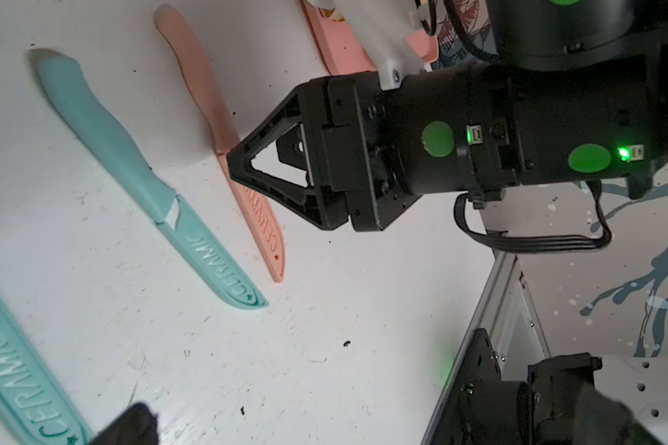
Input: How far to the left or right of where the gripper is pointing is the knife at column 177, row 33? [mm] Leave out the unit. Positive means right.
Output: -117
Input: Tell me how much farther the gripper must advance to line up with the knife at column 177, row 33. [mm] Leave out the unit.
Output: 214
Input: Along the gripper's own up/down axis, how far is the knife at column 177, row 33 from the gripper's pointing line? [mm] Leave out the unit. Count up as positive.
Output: 35
